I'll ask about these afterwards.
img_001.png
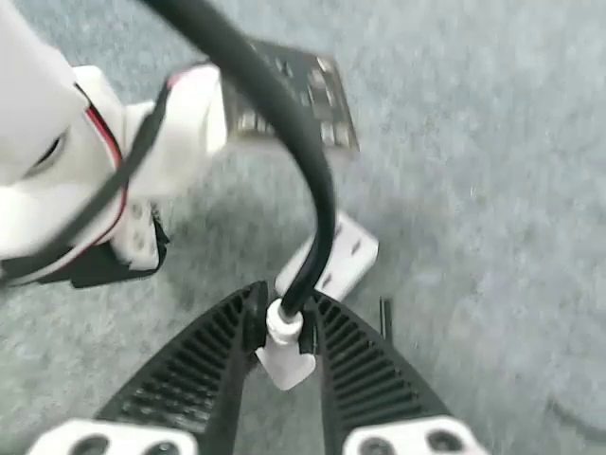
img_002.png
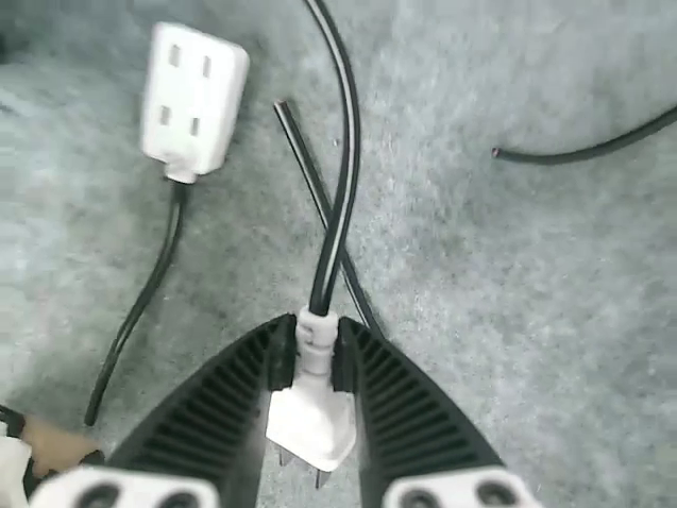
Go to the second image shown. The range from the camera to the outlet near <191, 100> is 19.3 cm.
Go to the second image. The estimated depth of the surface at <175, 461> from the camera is 8.0 cm.
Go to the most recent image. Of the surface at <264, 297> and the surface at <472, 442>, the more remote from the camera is the surface at <264, 297>.
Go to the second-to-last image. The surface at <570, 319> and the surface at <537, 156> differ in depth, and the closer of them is the surface at <570, 319>.
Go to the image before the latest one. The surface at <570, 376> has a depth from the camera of 21.6 cm.
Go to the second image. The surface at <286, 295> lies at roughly 23.7 cm from the camera.
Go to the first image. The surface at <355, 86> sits 28.9 cm from the camera.
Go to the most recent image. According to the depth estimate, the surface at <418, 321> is 23.3 cm from the camera.
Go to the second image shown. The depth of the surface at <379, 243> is 22.6 cm.
